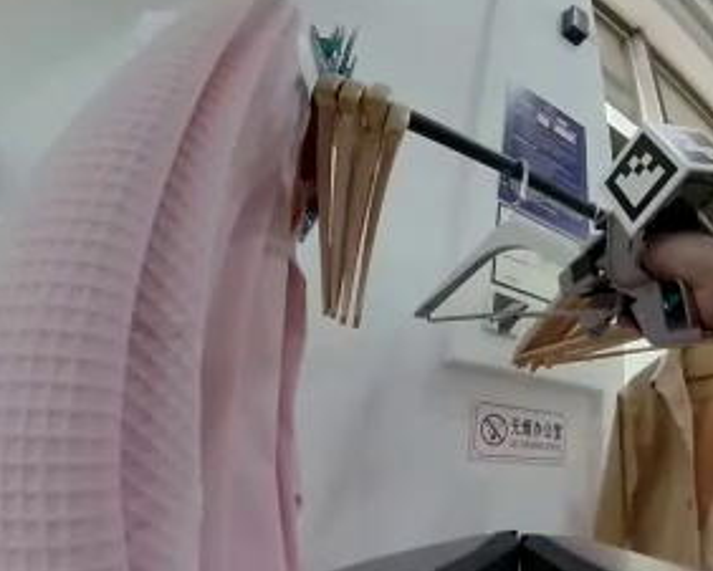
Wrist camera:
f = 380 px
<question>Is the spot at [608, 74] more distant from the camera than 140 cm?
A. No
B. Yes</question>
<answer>B</answer>
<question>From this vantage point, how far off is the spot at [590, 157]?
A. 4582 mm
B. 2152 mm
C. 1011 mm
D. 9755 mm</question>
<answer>C</answer>
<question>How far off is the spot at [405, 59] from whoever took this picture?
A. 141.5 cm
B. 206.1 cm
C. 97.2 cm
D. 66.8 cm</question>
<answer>C</answer>
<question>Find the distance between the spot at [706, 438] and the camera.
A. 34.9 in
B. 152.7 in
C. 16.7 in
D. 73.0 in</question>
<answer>C</answer>
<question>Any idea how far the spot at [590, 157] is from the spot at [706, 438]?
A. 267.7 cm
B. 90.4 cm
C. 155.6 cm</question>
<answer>B</answer>
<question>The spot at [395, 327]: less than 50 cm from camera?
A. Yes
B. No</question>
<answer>B</answer>
